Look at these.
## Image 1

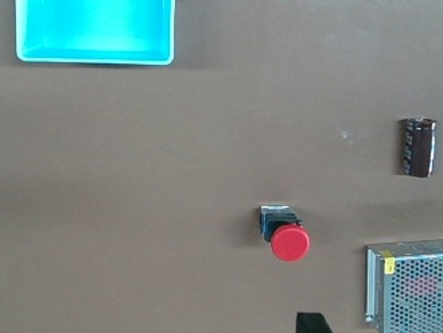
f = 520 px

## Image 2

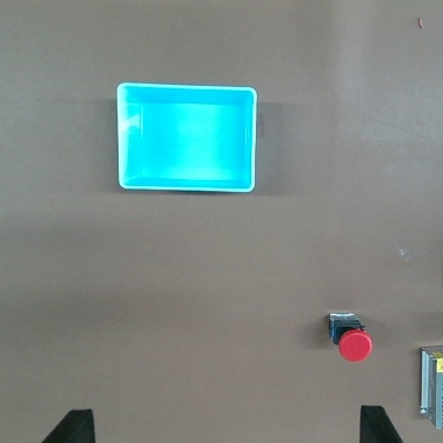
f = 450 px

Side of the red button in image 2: right.
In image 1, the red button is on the right.
